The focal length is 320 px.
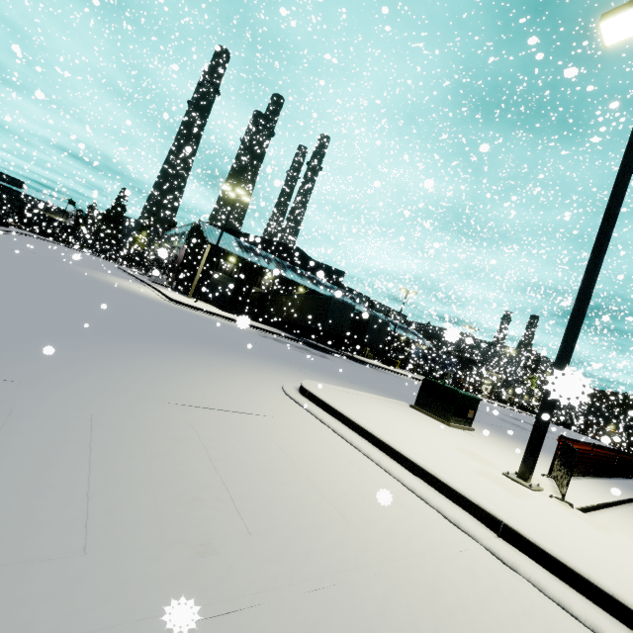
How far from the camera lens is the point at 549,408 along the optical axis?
18.9ft

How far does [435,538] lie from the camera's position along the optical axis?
3.27m

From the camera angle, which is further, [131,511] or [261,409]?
[261,409]

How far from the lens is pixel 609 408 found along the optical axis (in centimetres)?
6156

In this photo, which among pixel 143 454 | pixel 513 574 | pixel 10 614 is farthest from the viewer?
pixel 513 574

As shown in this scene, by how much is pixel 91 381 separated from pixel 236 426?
6.40 feet

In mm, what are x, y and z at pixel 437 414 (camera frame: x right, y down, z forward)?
(3708, 3012, 9688)

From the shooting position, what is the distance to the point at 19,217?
6116 centimetres

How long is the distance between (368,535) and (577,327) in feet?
18.1

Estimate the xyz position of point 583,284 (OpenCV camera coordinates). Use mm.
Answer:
(5010, -604, 5949)

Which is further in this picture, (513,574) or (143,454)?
(513,574)

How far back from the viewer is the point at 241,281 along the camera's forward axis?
37281mm

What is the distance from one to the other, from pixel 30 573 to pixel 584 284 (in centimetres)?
800

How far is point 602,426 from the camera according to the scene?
202ft

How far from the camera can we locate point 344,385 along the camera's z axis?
11.9m

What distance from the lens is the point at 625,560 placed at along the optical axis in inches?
151

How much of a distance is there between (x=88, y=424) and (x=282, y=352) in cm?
1224

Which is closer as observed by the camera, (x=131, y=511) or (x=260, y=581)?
(x=260, y=581)

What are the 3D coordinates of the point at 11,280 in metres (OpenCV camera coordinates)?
(-8.55, -1.01, 8.87)

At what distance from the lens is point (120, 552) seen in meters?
1.86

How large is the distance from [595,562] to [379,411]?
4.46 m

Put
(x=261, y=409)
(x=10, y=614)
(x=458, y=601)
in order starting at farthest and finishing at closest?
(x=261, y=409)
(x=458, y=601)
(x=10, y=614)

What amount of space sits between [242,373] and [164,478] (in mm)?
5029
